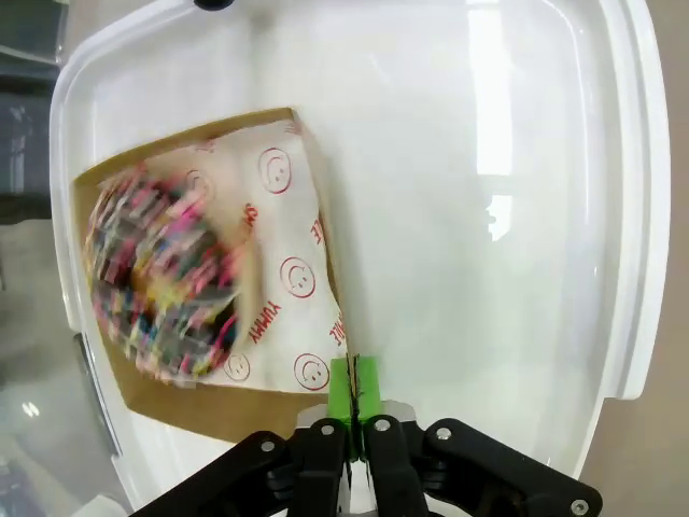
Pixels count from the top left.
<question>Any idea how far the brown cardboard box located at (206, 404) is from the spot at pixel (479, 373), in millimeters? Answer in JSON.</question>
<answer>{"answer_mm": 128}</answer>
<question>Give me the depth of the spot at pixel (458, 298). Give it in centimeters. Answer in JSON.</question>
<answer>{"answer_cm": 14.6}</answer>
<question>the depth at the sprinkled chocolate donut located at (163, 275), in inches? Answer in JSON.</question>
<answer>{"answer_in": 5.3}</answer>
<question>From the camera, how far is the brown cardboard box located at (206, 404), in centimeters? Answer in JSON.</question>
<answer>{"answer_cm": 17.4}</answer>
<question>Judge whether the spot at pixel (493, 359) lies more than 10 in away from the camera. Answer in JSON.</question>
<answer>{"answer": false}</answer>
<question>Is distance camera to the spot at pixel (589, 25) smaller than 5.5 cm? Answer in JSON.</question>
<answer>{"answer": false}</answer>
